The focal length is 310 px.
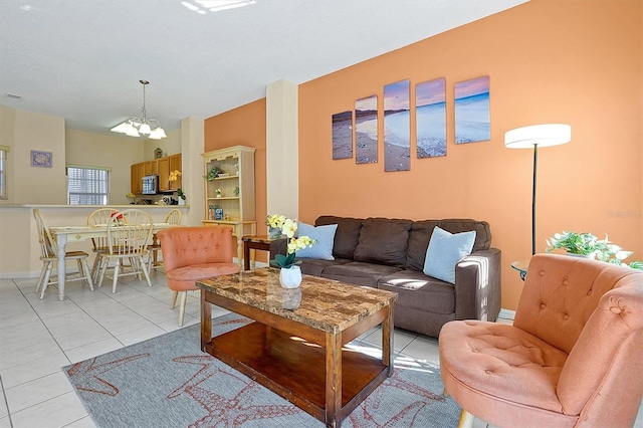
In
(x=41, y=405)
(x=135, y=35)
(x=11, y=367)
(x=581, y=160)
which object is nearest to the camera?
(x=41, y=405)

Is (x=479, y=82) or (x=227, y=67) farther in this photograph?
(x=227, y=67)

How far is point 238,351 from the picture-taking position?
2023 millimetres

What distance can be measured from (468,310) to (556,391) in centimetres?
112

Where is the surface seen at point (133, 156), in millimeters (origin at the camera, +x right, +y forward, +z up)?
(-4712, 7766, 1445)

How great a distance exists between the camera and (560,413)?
3.18 feet

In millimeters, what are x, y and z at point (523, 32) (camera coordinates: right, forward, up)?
(1767, 2709, 1582)

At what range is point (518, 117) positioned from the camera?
2750 millimetres

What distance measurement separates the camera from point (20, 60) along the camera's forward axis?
143 inches

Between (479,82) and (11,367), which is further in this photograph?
(479,82)

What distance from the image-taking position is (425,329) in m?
2.32

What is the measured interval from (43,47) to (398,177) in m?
4.10

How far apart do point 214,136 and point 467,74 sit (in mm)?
4484

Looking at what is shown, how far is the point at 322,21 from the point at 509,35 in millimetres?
1707

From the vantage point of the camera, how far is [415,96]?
3.33 metres

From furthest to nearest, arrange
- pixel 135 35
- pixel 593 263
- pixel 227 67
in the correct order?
pixel 227 67
pixel 135 35
pixel 593 263

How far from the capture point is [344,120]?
3906 millimetres

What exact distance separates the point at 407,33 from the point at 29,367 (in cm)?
412

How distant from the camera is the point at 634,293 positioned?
92 centimetres

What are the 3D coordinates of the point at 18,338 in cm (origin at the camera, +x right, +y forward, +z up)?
(-239, 245, -98)

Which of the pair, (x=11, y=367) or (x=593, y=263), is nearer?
(x=593, y=263)

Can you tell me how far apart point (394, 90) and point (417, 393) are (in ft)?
9.70

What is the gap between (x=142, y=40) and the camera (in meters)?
3.25
